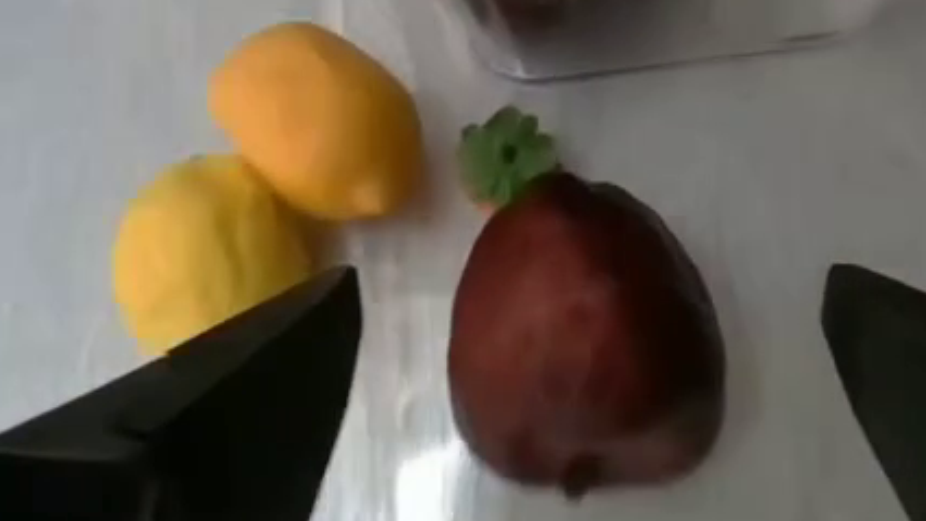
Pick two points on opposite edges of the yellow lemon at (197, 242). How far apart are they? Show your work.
True span ≈ 4.8 cm
Edge pixels: (114, 286), (279, 201)
Span in the image = √((279 - 114)² + (286 - 201)²) = 186 px
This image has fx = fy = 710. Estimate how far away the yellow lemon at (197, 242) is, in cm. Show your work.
Distance from the camera = focal length · true span / span in the image = 710 · 4.8 / 186 = 18.3 cm
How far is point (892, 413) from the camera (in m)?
0.090
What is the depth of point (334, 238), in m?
0.229
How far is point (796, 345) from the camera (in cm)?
19.9
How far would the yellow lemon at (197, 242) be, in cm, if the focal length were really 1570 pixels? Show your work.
Distance from the camera = focal length · true span / span in the image = 1570 · 4.8 / 186 = 40.5 cm
